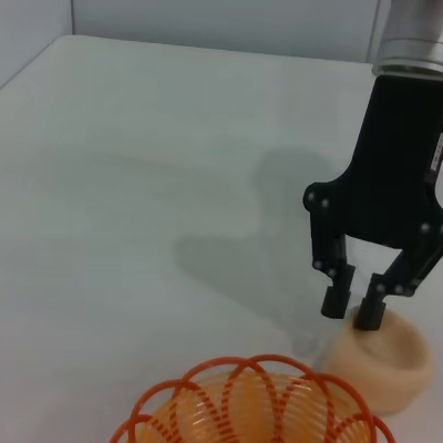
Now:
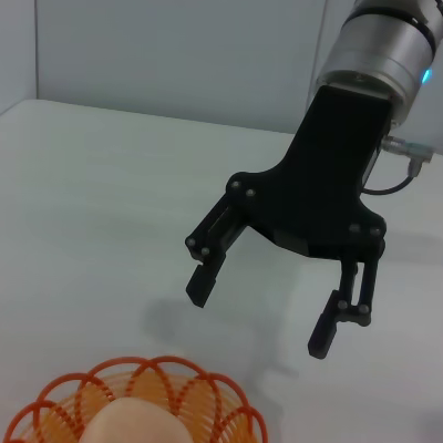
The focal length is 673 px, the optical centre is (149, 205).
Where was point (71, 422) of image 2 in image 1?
[168, 435]
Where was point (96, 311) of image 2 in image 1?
[170, 286]
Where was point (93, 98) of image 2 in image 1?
[134, 30]
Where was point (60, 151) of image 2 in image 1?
[105, 94]
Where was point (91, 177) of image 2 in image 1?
[143, 125]
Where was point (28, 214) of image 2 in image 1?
[81, 172]
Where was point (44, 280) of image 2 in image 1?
[109, 251]
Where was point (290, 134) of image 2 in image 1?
[353, 62]
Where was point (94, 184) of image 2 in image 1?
[147, 133]
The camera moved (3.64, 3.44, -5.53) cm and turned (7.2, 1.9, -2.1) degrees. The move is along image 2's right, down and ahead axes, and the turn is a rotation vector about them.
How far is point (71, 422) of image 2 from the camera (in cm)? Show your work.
In image 1: (168, 435)
Lens distortion: small
With the camera's turn undone = (168, 435) rotated by (-7.2, -1.9, 2.1) degrees = (136, 534)
Parallax in y = 534 - 422 = 112 px
Pixels from centre = 534 - 205 = 329 px
Depth = (focal length * move down - pixels from centre * move ahead) / parallax = (673 * 3.44 - 329 * (-5.53)) / 112 = (2315.12 - (-1819.37)) / 112 = 4134.49 / 112 = 36.9 cm
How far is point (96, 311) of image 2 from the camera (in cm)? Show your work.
In image 1: (170, 286)
Lens distortion: small
With the camera's turn undone = (170, 286) rotated by (-7.2, -1.9, 2.1) degrees = (143, 374)
Parallax in y = 374 - 311 = 63 px
Pixels from centre = 374 - 205 = 169 px
Depth = (focal length * move down - pixels from centre * move ahead) / parallax = (673 * 3.44 - 169 * (-5.53)) / 63 = (2315.12 - (-934.57)) / 63 = 3249.69 / 63 = 51.6 cm
